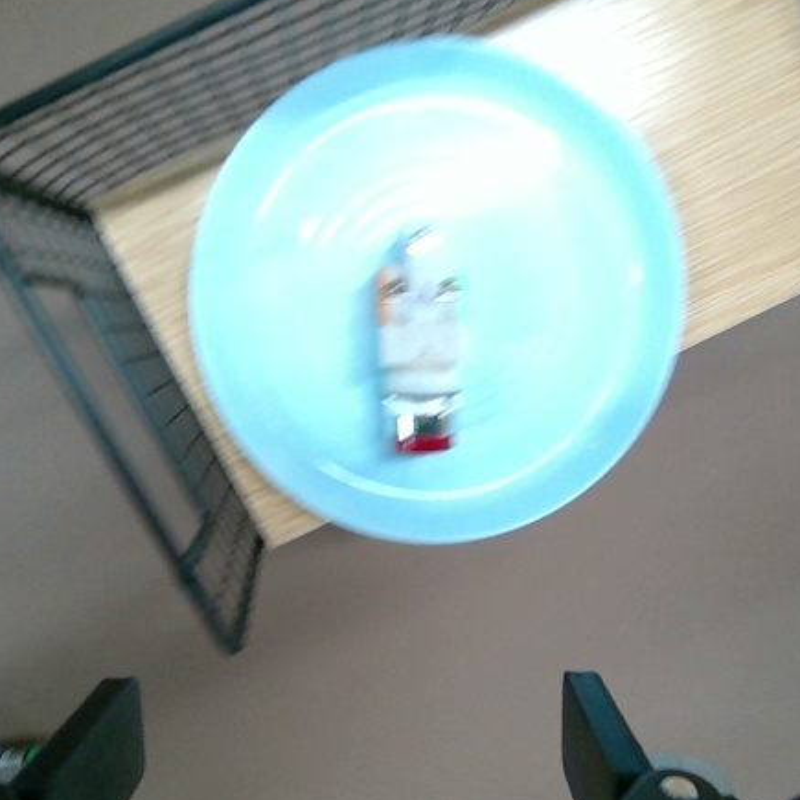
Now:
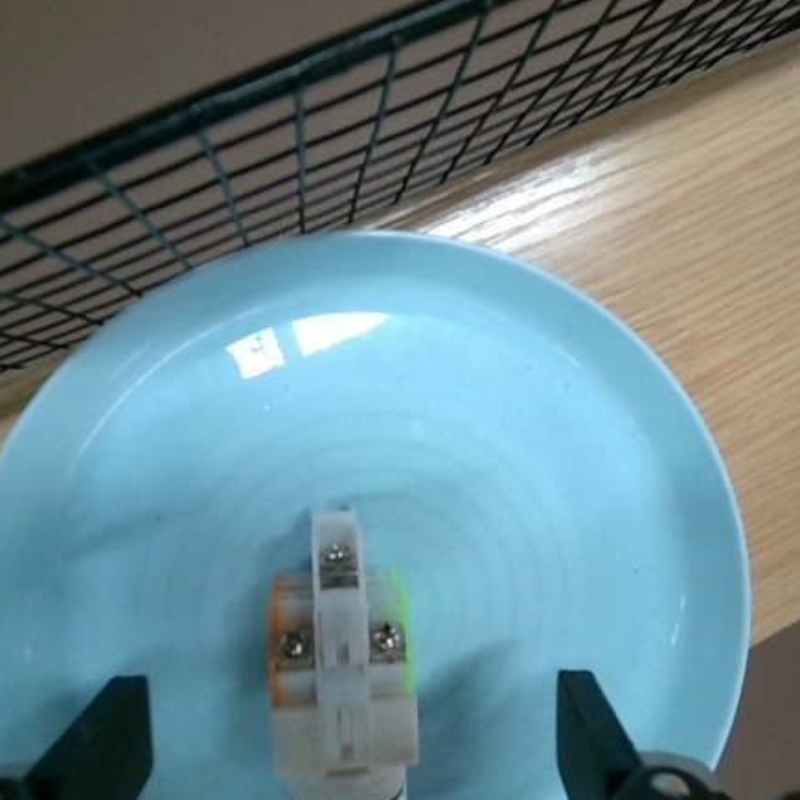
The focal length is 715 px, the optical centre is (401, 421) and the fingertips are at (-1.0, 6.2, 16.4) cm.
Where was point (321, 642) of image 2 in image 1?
[408, 285]
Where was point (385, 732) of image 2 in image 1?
[445, 344]
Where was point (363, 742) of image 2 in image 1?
[432, 347]
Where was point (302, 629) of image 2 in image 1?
[396, 283]
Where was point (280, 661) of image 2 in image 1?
[384, 298]
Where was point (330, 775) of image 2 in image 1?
[413, 368]
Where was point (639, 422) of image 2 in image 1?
[618, 177]
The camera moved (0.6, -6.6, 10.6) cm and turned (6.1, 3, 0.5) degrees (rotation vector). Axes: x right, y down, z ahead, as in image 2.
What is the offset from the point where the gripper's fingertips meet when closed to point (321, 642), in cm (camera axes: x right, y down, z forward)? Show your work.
In image 1: (408, 285)
Lens distortion: small
With the camera's turn undone = (408, 285) rotated by (-6.1, -3, -0.5) degrees = (370, 363)
Disparity in y = 363 - 642 = -279 px
Pixels from centre = 363 - 421 = -58 px
Depth = (focal length · move down - pixels from centre · move ahead) / disparity = (715 · (-6.6) - (-58) · 10.6) / (-279) = (-4719 - (-614.8)) / (-279) = -4104.2 / (-279) = 14.7 cm
Right of the camera = (x - centre x) · depth / focal length = (321 - 401) · 14.7 / 715 = -1.6 cm
Down from the camera = (y - centre y) · depth / focal length = (642 - 421) · 14.7 / 715 = 4.5 cm
Offset = (right, down, depth) - fingertips = (-1.6, 4.5, 14.7) - (-1.0, 6.2, 16.4) = (-0.6, -1.7, -1.7) cm
Between the fingers? no
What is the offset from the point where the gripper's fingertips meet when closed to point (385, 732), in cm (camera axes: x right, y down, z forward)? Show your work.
In image 1: (445, 344)
Lens distortion: small
With the camera's turn undone = (445, 344) rotated by (-6.1, -3, -0.5) degrees = (407, 420)
Disparity in y = 420 - 732 = -312 px
Pixels from centre = 420 - 421 = -1 px
Depth = (focal length · move down - pixels from centre · move ahead) / disparity = (715 · (-6.6) - (-1) · 10.6) / (-312) = (-4719 - (-10.6)) / (-312) = -4708.4 / (-312) = 15.1 cm
Right of the camera = (x - centre x) · depth / focal length = (385 - 401) · 15.1 / 715 = -0.3 cm
Down from the camera = (y - centre y) · depth / focal length = (732 - 421) · 15.1 / 715 = 6.6 cm
Offset = (right, down, depth) - fingertips = (-0.3, 6.6, 15.1) - (-1.0, 6.2, 16.4) = (0.7, 0.4, -1.3) cm
Between the fingers? yes
